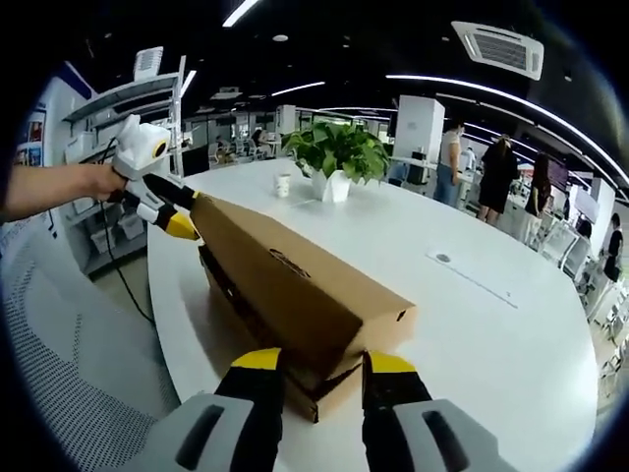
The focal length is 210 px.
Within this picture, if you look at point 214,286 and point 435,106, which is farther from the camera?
point 435,106

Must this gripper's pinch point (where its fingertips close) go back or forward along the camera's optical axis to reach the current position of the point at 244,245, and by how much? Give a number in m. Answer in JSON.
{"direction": "forward", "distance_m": 0.032}

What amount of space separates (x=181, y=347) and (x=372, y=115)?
7104mm

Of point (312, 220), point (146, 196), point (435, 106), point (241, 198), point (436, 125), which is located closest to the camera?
point (146, 196)

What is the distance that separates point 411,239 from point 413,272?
0.166 meters

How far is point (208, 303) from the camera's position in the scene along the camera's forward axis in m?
0.313

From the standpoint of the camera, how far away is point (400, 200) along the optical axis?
87.8 centimetres

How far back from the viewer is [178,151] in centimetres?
147.2

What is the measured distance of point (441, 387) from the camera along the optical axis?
0.665 feet

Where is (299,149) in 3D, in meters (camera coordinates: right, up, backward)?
(-0.077, 0.352, -0.644)

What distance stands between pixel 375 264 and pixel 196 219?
0.359m

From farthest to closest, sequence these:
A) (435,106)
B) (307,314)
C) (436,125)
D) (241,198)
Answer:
(436,125)
(435,106)
(241,198)
(307,314)

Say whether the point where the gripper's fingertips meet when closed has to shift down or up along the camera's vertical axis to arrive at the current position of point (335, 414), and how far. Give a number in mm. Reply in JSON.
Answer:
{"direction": "down", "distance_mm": 128}

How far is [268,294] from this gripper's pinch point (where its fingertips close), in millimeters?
54

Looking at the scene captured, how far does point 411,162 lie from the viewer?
3.134 meters

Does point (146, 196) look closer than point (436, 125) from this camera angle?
Yes

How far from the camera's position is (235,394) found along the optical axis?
0.062 meters

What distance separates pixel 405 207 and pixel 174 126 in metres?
2.060

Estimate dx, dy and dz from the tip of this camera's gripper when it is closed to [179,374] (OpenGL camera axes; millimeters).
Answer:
(-203, -108, -68)

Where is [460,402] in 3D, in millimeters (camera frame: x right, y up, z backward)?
(186, -201, -177)

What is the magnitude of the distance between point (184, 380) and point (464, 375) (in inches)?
15.40

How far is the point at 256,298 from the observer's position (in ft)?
0.441

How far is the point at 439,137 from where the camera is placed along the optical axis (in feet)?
15.078

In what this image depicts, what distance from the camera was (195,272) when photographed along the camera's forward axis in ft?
1.234

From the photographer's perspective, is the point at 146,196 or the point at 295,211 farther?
the point at 295,211

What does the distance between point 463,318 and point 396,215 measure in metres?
0.467

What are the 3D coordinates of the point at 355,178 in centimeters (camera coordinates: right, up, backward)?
(11.3, 25.2, -66.4)
